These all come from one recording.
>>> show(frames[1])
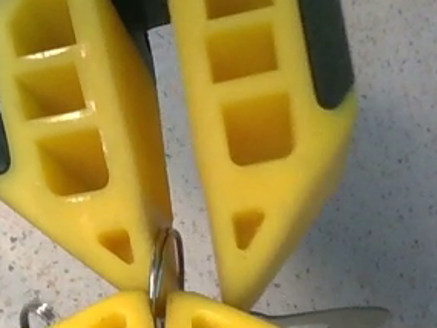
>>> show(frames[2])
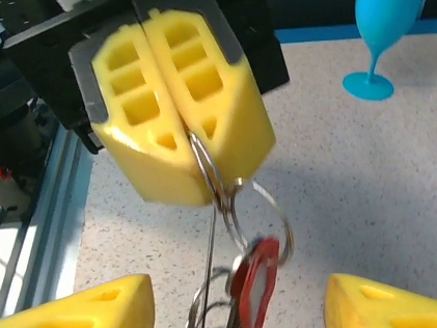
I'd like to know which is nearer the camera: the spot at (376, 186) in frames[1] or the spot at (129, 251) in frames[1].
spot at (129, 251) in frames[1]
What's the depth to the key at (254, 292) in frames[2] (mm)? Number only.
105
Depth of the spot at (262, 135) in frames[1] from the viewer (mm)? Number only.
101
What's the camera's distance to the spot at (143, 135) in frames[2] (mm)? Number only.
115
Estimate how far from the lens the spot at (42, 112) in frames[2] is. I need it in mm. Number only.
519
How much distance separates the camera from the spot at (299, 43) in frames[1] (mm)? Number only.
94
